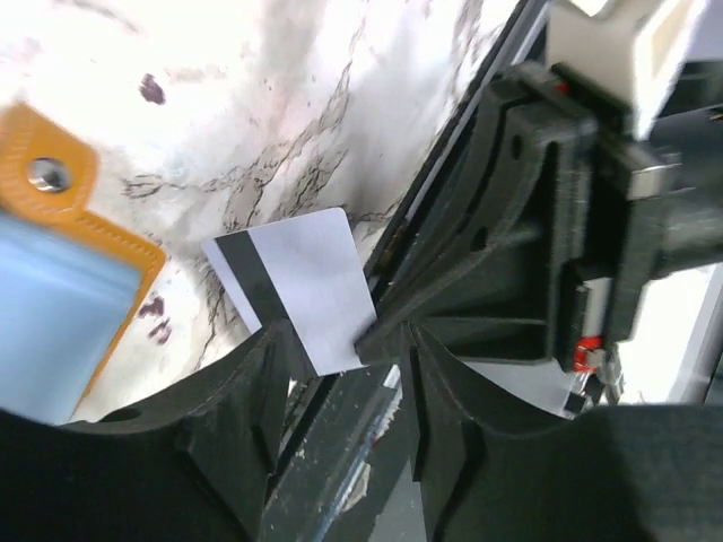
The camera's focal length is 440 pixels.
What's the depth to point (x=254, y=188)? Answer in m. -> Depth: 0.192 m.
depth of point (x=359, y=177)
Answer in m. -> Somewhere near 0.237 m.
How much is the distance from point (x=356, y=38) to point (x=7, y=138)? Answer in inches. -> Around 6.1 in.
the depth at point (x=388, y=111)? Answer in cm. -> Looks like 24.0 cm.
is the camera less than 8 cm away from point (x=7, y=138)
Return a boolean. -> False
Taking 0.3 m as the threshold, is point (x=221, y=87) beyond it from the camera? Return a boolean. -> False
